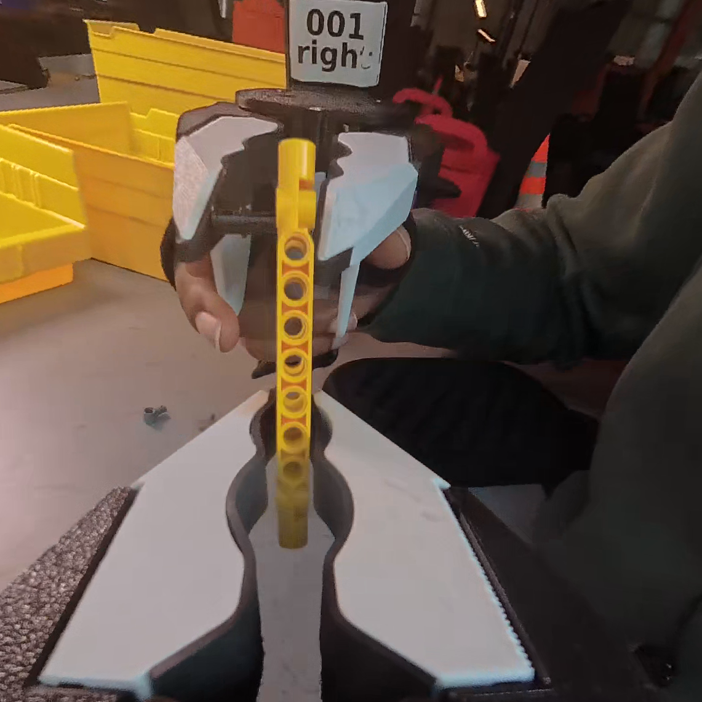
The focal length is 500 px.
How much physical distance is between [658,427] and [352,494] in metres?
0.192

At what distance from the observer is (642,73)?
381.0 cm

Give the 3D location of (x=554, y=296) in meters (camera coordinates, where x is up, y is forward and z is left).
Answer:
(0.030, 0.376, -0.139)

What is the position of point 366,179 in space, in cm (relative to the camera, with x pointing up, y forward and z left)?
(4.3, 14.8, -0.3)

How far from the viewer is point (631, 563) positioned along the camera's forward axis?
0.693 ft

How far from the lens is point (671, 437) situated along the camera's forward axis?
222 mm

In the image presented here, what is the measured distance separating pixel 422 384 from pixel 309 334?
263mm

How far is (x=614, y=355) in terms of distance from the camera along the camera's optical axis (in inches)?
15.61

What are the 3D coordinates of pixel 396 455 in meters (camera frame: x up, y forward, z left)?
(-0.024, 0.105, -0.009)

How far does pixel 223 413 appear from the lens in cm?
31.9

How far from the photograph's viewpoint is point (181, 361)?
1.183ft

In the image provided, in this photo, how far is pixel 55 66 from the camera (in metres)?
1.115

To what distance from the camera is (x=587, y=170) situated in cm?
349.3

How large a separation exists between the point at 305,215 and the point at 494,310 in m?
0.266

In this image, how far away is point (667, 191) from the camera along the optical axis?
32.2 centimetres
